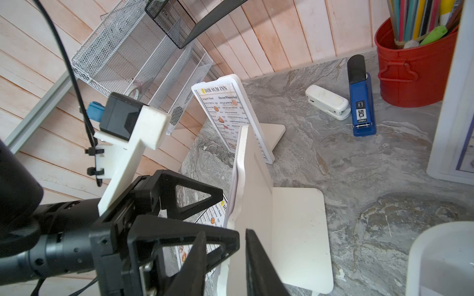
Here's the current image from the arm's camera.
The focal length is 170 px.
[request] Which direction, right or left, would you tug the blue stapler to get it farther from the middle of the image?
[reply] right
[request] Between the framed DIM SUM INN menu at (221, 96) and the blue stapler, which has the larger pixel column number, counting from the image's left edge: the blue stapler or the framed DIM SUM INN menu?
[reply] the blue stapler
